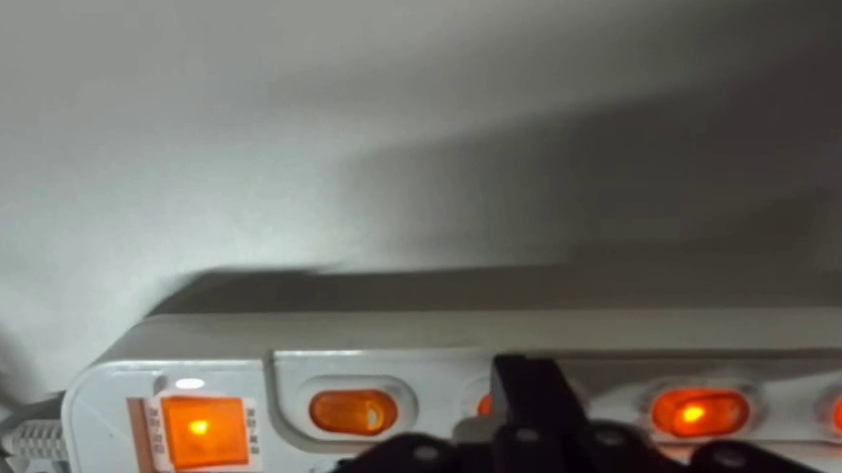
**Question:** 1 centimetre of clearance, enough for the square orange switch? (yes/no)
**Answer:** no

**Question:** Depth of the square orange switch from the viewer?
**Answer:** 18.9 centimetres

